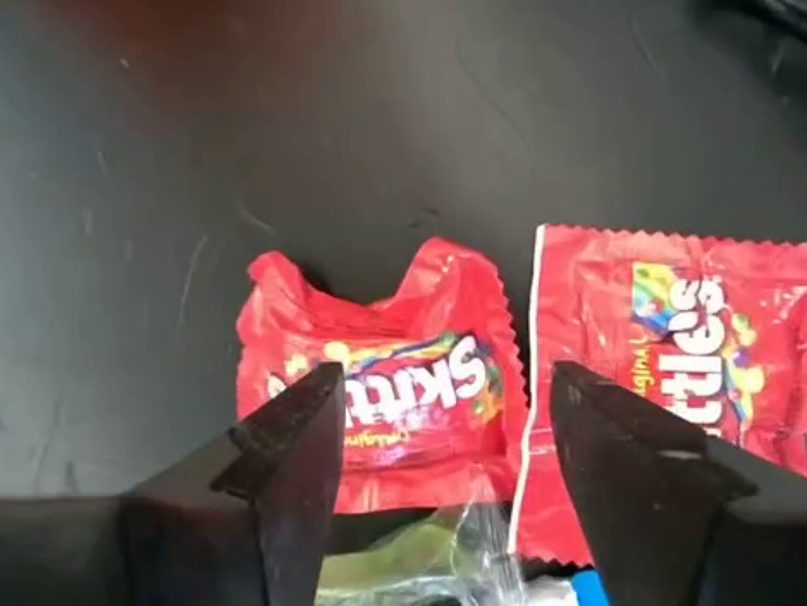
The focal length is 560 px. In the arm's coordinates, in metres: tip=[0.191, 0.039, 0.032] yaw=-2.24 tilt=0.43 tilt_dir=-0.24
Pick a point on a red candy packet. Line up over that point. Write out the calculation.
Red candy packet: pixel (422, 345)
Where the gripper would land: (463, 374)
Offset right in the picture ≈ -0.010 m
Offset up in the picture ≈ 0.006 m
Picture right, in the arm's axes = (cos(yaw), sin(yaw)) = (cos(-2.24), sin(-2.24)) = (-0.620, -0.784)
Picture up, in the arm's axes = (-sin(yaw), cos(yaw)) = (0.784, -0.620)
Move = offset right × picture right + offset up × picture up = -0.010 × (-0.620, -0.784) + 0.006 × (0.784, -0.620) = (0.011, 0.004) m
New position = tip + move = (0.191, 0.039) + (0.011, 0.004) = (0.202, 0.043) m
Distance to move = √(0.011² + 0.004²) = 0.012 m
Already lined up (within 0.02 m)? 0.012 < 0.02, so yes
